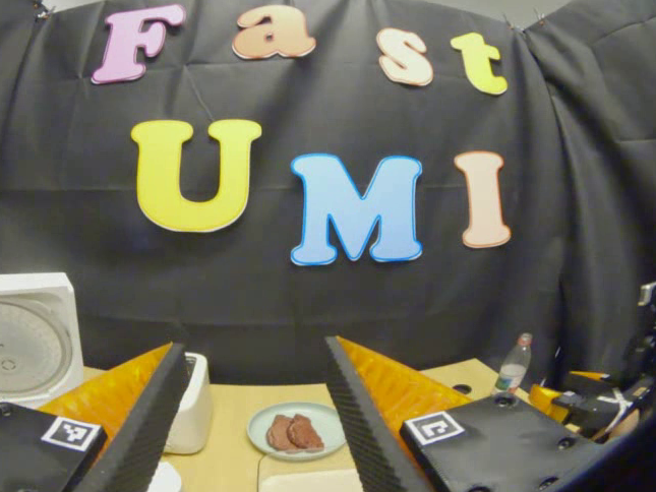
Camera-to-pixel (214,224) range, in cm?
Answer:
78.3 centimetres
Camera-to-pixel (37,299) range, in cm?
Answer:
29.7 centimetres
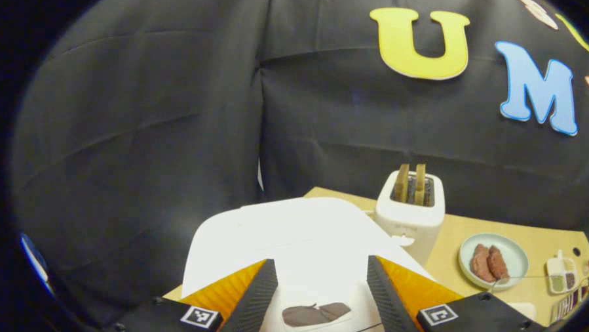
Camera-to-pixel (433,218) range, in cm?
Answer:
29.5 centimetres
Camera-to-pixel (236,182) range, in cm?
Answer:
89.1 centimetres
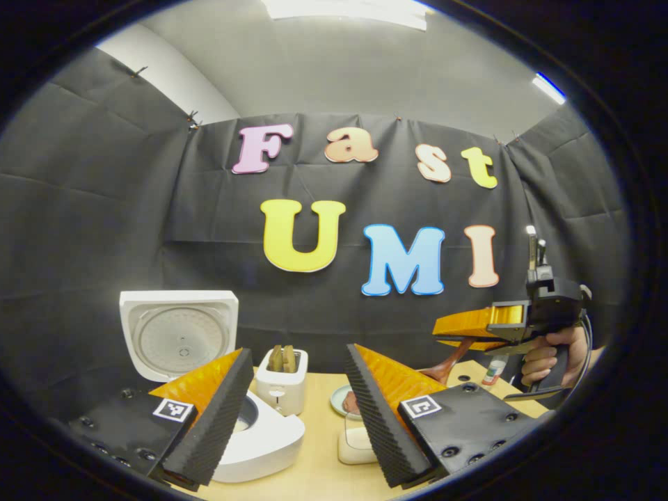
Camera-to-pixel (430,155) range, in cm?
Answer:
92.5 centimetres
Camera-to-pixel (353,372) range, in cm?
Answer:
12.2 centimetres
